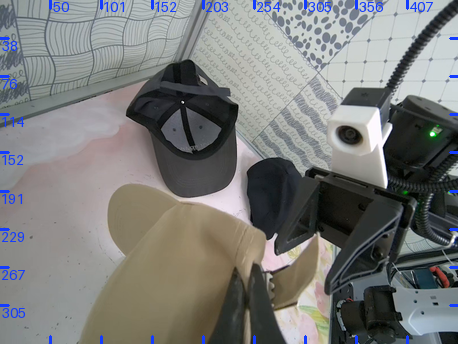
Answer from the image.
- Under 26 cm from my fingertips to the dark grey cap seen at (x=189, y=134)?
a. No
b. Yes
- a
